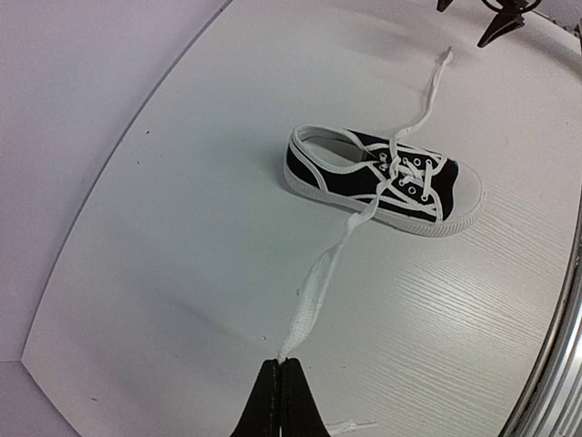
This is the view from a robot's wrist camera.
1. What's the depth of the surface at (x=405, y=217) in this frame?
31.8 centimeters
2. Estimate the camera's range to the surface at (x=343, y=138).
33.2 centimeters
3. camera to the surface at (x=92, y=206) distance pls
44.6 centimeters
4. depth of the surface at (x=65, y=190)
42.3 centimeters
